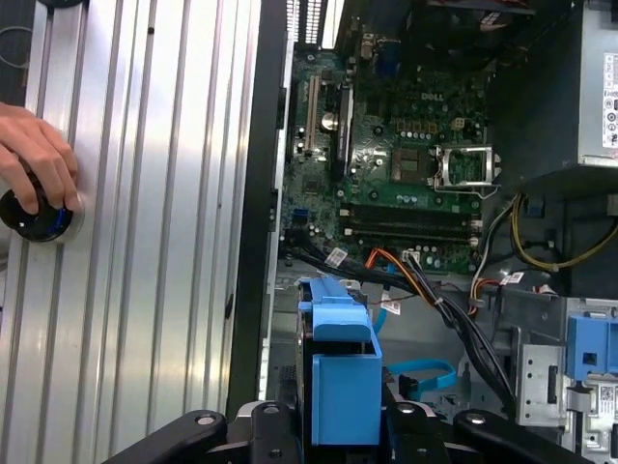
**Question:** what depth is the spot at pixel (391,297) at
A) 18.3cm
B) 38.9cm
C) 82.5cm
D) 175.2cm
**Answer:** B

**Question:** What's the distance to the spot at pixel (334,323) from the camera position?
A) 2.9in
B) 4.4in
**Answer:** B

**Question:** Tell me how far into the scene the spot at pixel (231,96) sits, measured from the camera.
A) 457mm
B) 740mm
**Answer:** A

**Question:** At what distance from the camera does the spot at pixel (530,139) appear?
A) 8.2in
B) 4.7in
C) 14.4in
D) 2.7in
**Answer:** C

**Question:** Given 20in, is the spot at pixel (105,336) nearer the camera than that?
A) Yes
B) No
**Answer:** A

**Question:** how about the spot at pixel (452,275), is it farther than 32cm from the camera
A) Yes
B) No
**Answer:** A

